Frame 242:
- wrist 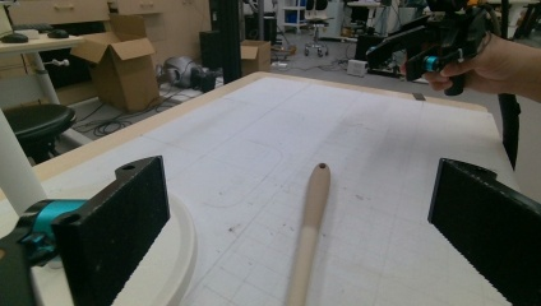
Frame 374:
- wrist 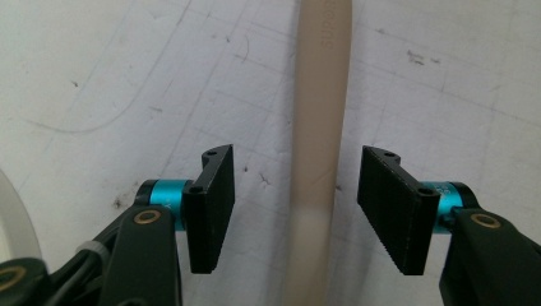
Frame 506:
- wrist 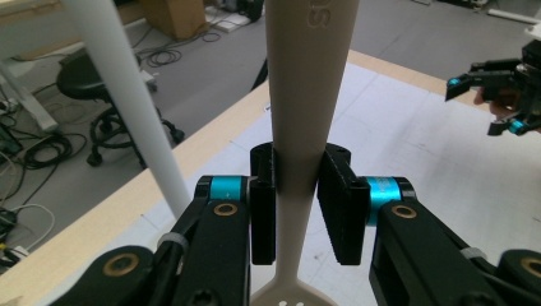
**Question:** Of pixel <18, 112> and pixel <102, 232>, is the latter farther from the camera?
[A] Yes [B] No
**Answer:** B

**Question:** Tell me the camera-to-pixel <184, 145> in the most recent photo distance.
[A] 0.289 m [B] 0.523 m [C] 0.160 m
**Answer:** B

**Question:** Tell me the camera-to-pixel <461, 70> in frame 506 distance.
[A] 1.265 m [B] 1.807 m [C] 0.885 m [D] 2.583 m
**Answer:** B

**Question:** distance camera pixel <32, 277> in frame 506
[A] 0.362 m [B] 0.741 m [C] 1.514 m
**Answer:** A

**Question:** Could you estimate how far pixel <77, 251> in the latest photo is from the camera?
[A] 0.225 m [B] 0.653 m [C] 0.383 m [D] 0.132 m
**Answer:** C

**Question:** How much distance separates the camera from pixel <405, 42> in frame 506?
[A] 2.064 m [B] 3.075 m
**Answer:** A

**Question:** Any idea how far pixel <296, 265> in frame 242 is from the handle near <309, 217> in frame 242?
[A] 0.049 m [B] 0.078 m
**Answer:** A

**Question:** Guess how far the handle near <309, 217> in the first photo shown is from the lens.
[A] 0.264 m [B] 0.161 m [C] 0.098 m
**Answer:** A

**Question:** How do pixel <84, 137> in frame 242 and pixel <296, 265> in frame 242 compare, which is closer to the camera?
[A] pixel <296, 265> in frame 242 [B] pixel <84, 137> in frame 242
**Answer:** A

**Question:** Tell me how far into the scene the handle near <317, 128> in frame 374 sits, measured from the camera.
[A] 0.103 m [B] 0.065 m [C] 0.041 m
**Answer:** A

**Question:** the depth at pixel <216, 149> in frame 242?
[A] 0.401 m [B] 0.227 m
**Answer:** A

